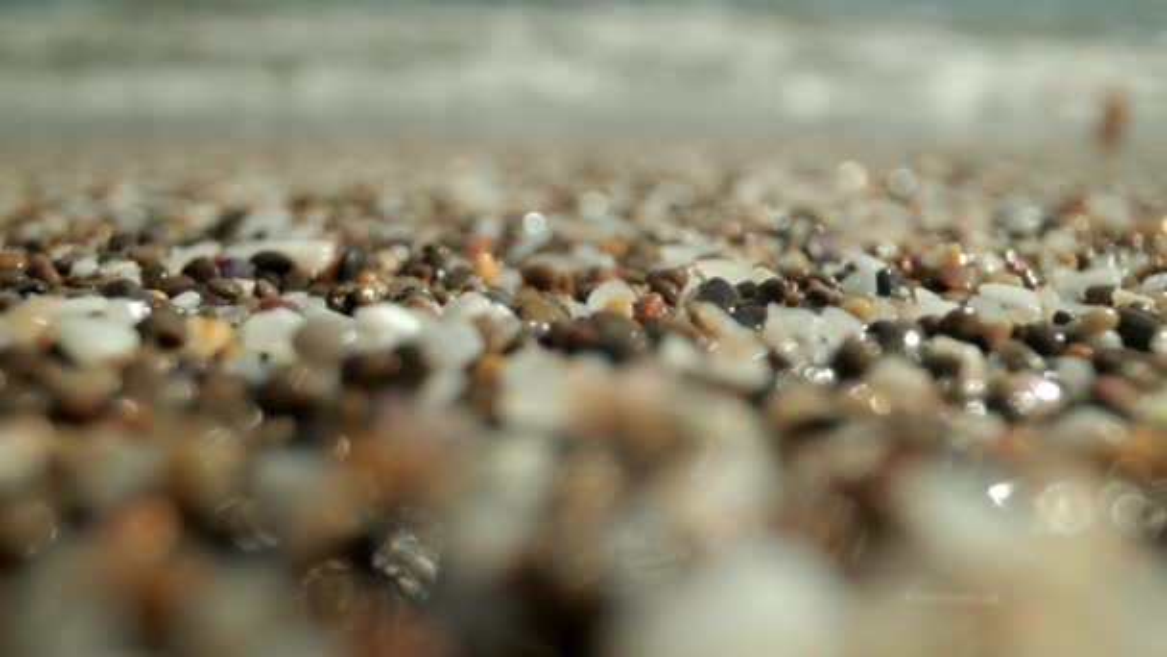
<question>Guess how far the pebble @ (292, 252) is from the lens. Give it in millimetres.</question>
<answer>Depth: 165 mm.</answer>
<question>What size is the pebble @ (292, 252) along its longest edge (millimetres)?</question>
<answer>Around 15 mm long.</answer>
